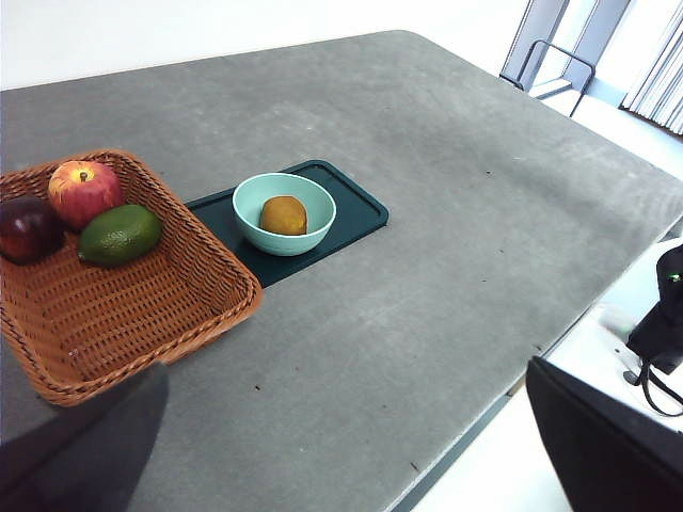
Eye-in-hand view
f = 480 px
If the camera pans left, will the green fruit at [122, 234] drift toward the middle of the frame? yes
Pulling the wicker basket at [83, 325] toward the side edge of the photo it's closest to: left or right? left
